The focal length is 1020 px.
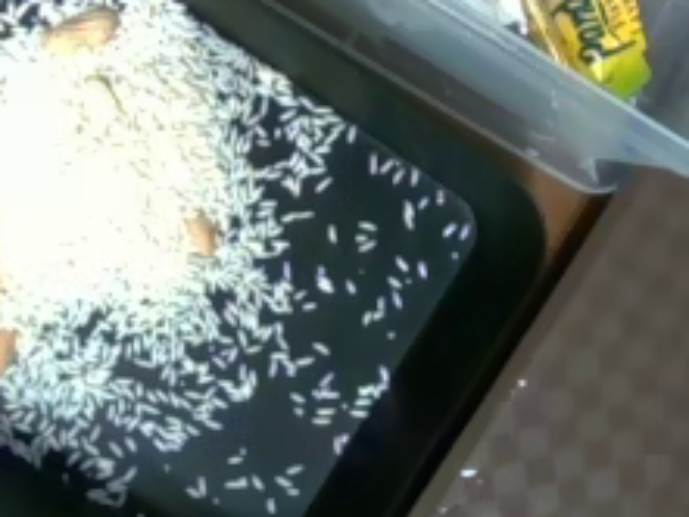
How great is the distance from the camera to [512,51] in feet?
0.99

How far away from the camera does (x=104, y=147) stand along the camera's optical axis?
350 mm

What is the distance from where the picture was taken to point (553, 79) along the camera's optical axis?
0.30 meters

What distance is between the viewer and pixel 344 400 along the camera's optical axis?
0.38 metres

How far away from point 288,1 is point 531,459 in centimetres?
20.0

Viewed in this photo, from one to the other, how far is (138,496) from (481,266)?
15.4 centimetres

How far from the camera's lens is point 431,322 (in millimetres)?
388

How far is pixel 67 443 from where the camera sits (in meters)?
0.36

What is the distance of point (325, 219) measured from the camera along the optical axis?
0.37 meters

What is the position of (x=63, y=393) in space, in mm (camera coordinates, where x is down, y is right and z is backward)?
(48, -100, -356)

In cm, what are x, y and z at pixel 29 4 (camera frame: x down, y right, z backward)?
(-8.8, -10.9, -33.9)

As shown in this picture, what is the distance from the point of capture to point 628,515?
42.1cm

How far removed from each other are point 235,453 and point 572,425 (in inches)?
5.30

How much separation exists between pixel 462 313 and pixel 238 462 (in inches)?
3.97

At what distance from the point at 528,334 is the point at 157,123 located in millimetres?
164

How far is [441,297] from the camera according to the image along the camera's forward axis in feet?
1.28

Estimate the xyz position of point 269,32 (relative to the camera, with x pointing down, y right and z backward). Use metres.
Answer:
(-0.081, -0.027, -0.360)

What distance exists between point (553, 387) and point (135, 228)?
175 mm
